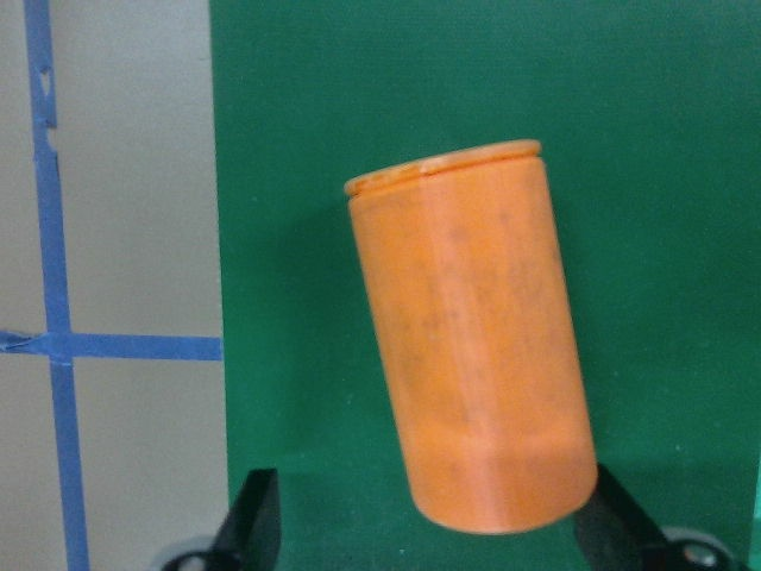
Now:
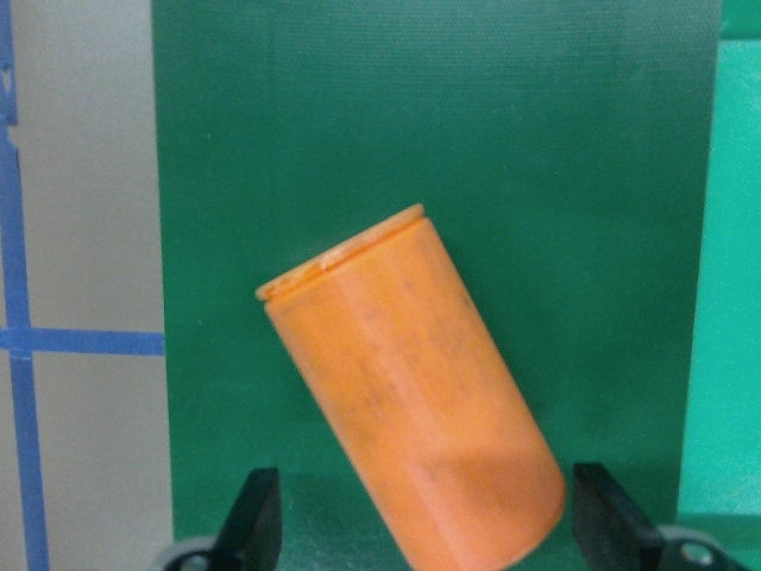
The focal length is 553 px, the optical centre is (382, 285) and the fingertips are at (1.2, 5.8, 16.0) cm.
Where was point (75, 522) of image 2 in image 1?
[115, 529]
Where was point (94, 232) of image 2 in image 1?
[135, 235]
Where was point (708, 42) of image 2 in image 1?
out of view
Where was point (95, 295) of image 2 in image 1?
[137, 299]
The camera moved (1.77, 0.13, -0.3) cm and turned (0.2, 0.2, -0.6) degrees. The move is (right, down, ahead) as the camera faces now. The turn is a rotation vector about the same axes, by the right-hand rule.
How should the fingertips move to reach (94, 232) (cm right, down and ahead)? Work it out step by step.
In image 1: (135, 235)
Lens distortion: small
Without the rotation = (135, 235) rotated by (-0.2, -0.2, 0.6) degrees = (133, 234)
Disparity in x = 133 - 94 = 39 px
Pixels from centre = 133 - 382 = -249 px
Depth = (focal length * move right - pixels from centre * move ahead) / disparity = (553 * 1.77 - (-249) * (-0.3)) / 39 = (978.81 - 74.7) / 39 = 904.11 / 39 = 23.2 cm
Right of the camera = (x - centre x) * depth / focal length = (94 - 382) * 23.2 / 553 = -12.1 cm
Down from the camera = (y - centre y) * depth / focal length = (232 - 285) * 23.2 / 553 = -2.2 cm
From the fingertips = (right, down, depth) - fingertips = (-12.1, -2.2, 23.2) - (1.2, 5.8, 16.0) = (-13.3, -8.0, 7.2) cm
Between the fingers? no
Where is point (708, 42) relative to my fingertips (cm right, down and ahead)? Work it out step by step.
In image 1: out of view, so can't triangulate
Depth: about 14.2 cm
Right of the camera = (x - centre x) * depth / focal length = (708 - 382) * 14.2 / 553 = 8.4 cm
Down from the camera = (y - centre y) * depth / focal length = (42 - 285) * 14.2 / 553 = -6.2 cm
From the fingertips = (right, down, depth) - fingertips = (8.4, -6.2, 14.2) - (1.2, 5.8, 16.0) = (7.2, -12.0, -1.8) cm
Between the fingers? no
